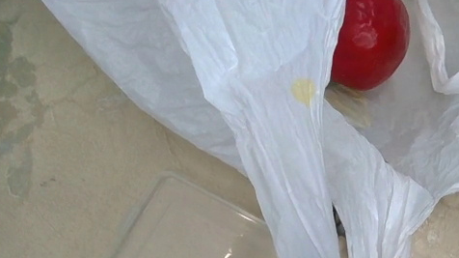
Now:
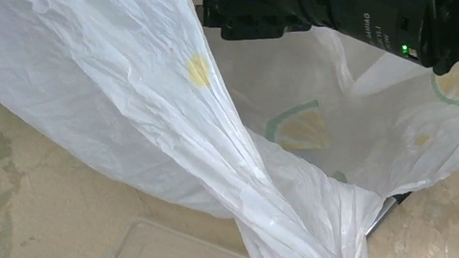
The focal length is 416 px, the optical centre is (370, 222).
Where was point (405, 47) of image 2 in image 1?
moved
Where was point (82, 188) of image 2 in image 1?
[110, 132]
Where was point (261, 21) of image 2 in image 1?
moved
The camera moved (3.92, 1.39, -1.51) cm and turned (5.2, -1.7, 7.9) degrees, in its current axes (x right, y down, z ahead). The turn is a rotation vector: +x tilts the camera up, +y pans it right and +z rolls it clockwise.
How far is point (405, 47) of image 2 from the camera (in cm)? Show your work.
Match in image 1: it moved, so can't triangulate
Depth by eye ≈ 18.7 cm
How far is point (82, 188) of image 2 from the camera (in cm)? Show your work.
Match in image 1: (110, 132)
Lens distortion: small
Without the rotation = (110, 132) rotated by (-5.2, 1.7, -7.9) degrees = (123, 206)
Shift in x = 123 − 82 = 41 px
Pixels from centre = 123 − 370 = -247 px
Depth = (focal length × move right − pixels from centre × move ahead) ÷ shift = (416 × 3.92 − (-247) × (-1.51)) ÷ 41 = (1630.72 − 372.97) ÷ 41 = 1257.75 ÷ 41 = 30.7 cm
